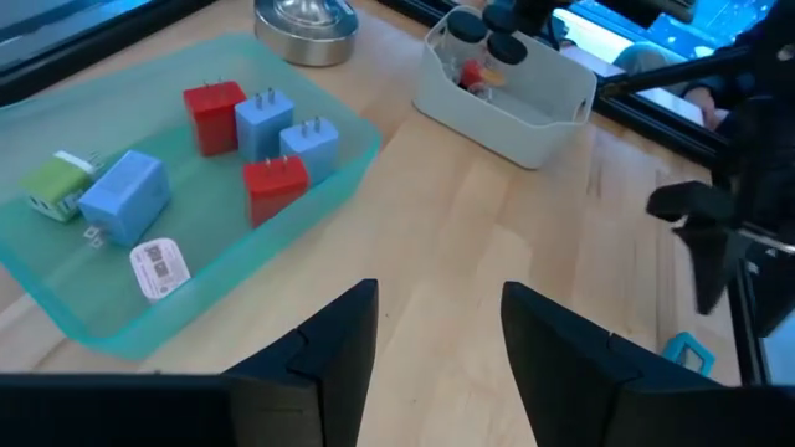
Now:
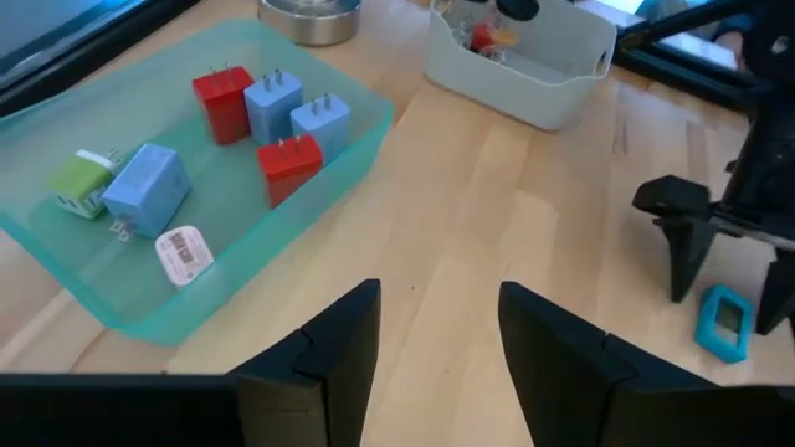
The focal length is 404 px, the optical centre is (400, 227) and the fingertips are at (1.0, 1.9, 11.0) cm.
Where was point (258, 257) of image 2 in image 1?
[235, 275]
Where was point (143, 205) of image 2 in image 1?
[120, 213]
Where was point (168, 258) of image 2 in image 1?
[142, 270]
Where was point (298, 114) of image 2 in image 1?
[288, 135]
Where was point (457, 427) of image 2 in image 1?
out of view
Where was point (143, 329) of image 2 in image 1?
[107, 342]
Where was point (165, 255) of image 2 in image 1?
[140, 266]
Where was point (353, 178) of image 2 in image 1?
[336, 201]
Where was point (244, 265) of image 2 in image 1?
[219, 282]
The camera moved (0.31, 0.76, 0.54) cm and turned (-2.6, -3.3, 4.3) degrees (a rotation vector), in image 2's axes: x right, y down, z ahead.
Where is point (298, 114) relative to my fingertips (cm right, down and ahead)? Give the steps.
In image 1: (288, 135)
Lens distortion: small
Corrected for the turn = (288, 135) rotated by (2.6, 3.3, -4.3) degrees = (304, 125)
Parallax in y = 125 - 114 = 11 px
Pixels from centre = 125 - 227 = -102 px
Depth = (focal length * move down - pixels from centre * move ahead) / parallax = (404 * 0.76 - (-102) * 0.54) / 11 = (307.04 - (-55.08)) / 11 = 362.12 / 11 = 32.9 cm
Right of the camera = (x - centre x) * depth / focal length = (298 - 400) * 32.9 / 404 = -8.3 cm
Down from the camera = (y - centre y) * depth / focal length = (114 - 227) * 32.9 / 404 = -9.2 cm
From the fingertips = (right, down, depth) - fingertips = (-8.3, -9.2, 32.9) - (1.0, 1.9, 11.0) = (-9.3, -11.1, 21.9) cm
Is that point where the fingertips would close? no
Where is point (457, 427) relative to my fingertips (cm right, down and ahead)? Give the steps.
In image 1: out of view, so can't triangulate
Depth by eye: about 27.6 cm
Right of the camera = (x - centre x) * depth / focal length = (457 - 400) * 27.6 / 404 = 3.9 cm
Down from the camera = (y - centre y) * depth / focal length = (427 - 227) * 27.6 / 404 = 13.7 cm
From the fingertips = (right, down, depth) - fingertips = (3.9, 13.7, 27.6) - (1.0, 1.9, 11.0) = (2.9, 11.8, 16.6) cm
Is that point where the fingertips would close? no
